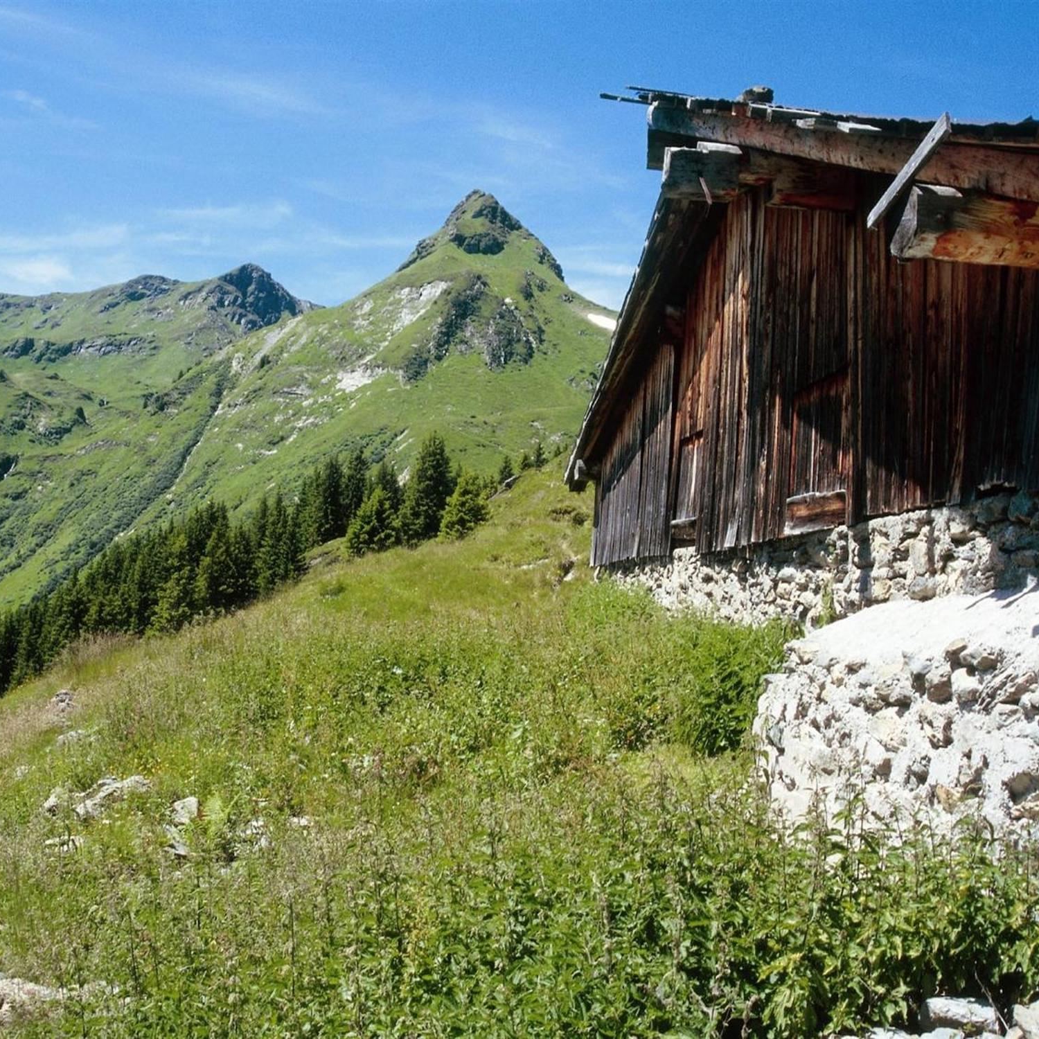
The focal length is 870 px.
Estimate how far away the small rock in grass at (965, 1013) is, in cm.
363.1
